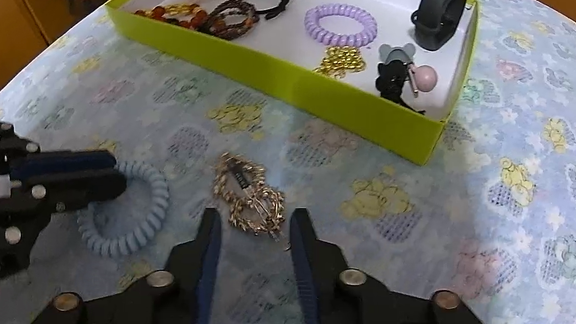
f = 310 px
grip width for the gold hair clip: 3.6 cm
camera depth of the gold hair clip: 14.5 cm
